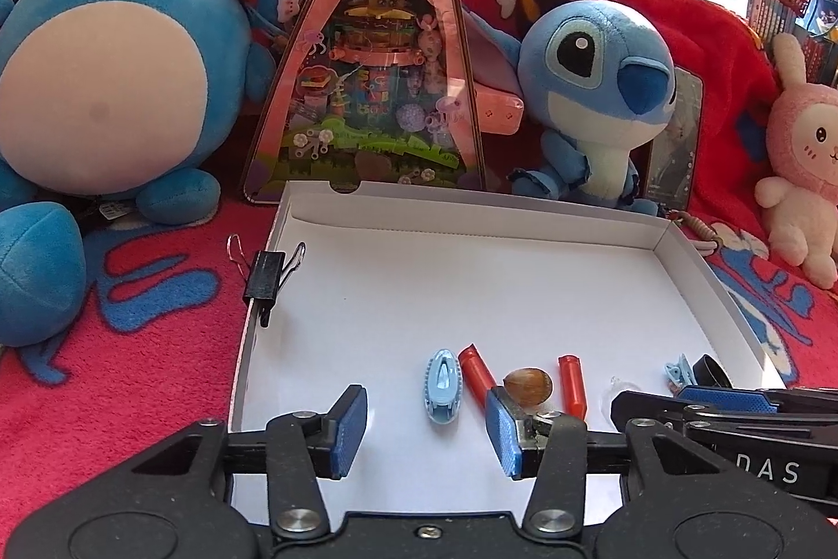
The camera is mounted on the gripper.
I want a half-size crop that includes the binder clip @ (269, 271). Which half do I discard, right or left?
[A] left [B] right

B

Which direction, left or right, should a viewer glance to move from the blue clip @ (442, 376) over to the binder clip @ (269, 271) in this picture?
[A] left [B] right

A

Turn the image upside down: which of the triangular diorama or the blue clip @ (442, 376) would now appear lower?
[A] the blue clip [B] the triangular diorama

B

